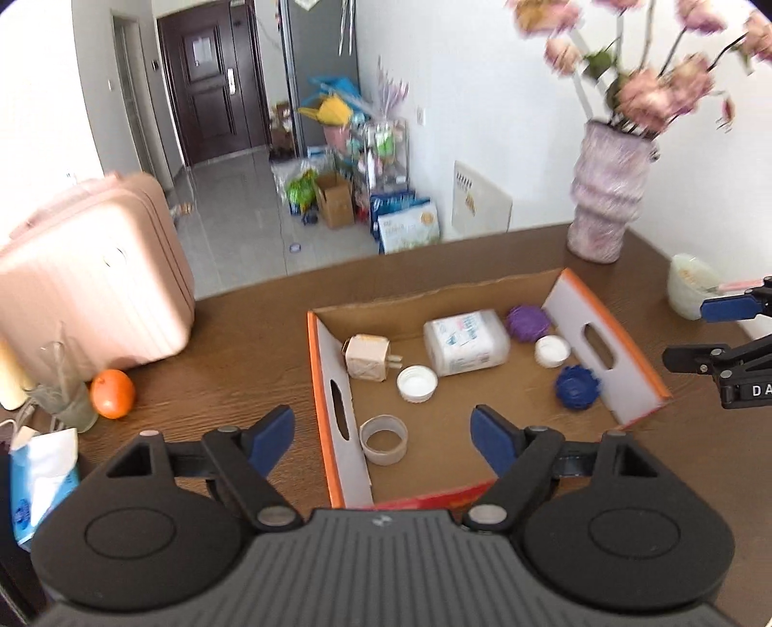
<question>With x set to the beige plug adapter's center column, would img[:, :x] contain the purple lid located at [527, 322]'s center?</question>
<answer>no</answer>
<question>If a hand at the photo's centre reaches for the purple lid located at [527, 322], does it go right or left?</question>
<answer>right</answer>
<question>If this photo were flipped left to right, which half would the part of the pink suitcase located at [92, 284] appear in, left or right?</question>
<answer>right</answer>
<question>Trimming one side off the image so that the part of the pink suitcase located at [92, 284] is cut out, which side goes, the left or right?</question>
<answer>left</answer>
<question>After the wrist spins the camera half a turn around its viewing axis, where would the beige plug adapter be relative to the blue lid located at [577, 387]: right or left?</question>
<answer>right</answer>
